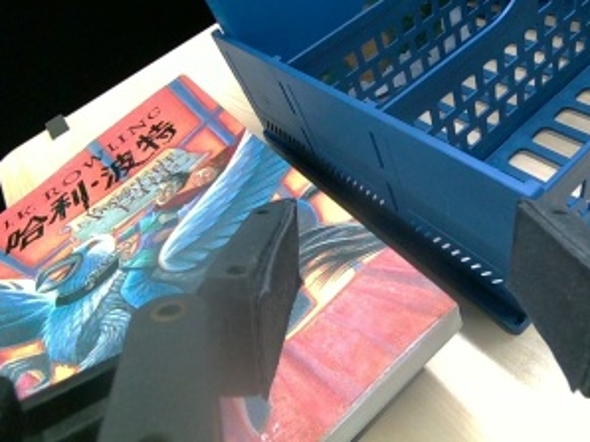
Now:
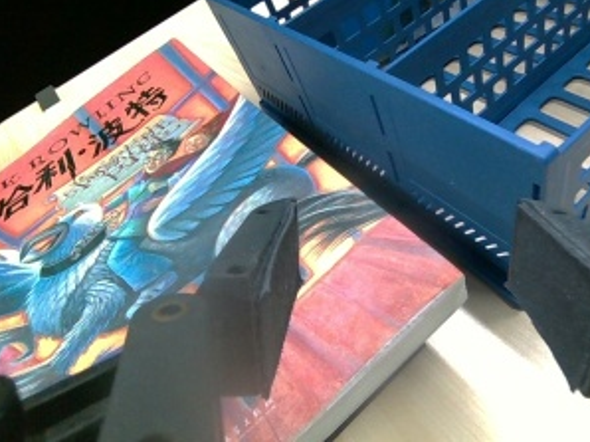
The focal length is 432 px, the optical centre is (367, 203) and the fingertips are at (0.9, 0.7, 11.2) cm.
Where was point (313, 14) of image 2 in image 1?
[314, 54]
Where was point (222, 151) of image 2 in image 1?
[229, 184]
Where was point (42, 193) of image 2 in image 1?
[56, 223]
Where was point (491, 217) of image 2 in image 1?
[486, 246]
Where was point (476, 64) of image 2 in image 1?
[471, 98]
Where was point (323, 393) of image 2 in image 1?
[327, 418]
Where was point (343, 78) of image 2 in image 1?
[343, 114]
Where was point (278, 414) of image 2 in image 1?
[285, 438]
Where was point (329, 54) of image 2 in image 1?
[330, 94]
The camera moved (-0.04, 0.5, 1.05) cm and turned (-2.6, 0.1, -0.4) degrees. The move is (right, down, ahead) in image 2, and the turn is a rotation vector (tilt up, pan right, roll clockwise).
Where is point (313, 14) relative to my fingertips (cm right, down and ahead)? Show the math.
In image 1: (314, 54)
Lens distortion: small
Without the rotation = (314, 54) rotated by (2.6, -0.1, 0.4) degrees = (313, 31)
Disparity in y = 31 - 14 = 17 px
Pixels from centre = 31 - 203 = -172 px
Depth = (focal length × move down - pixels from centre × move ahead) / disparity = (432 × 0.5 - (-172) × 1.05) / 17 = (216 - (-180.6)) / 17 = 396.6 / 17 = 23.3 cm
Right of the camera = (x - centre x) × depth / focal length = (313 - 367) × 23.3 / 432 = -2.9 cm
Down from the camera = (y - centre y) × depth / focal length = (14 - 203) × 23.3 / 432 = -10.2 cm
Offset = (right, down, depth) - fingertips = (-2.9, -10.2, 23.3) - (0.9, 0.7, 11.2) = (-3.8, -10.9, 12.1) cm
Would closing now pinch that exact spot? no
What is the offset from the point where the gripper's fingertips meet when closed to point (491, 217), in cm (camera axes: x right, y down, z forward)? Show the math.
In image 1: (486, 246)
Lens distortion: small, but the point shifts too little to triangulate reliably
Estimated depth ≈ 17.6 cm
Right of the camera = (x - centre x) × depth / focal length = (491 - 367) × 17.6 / 432 = 5.1 cm
Down from the camera = (y - centre y) × depth / focal length = (217 - 203) × 17.6 / 432 = 0.6 cm
Offset = (right, down, depth) - fingertips = (5.1, 0.6, 17.6) - (0.9, 0.7, 11.2) = (4.2, -0.1, 6.4) cm
Would closing now pinch that exact spot? no
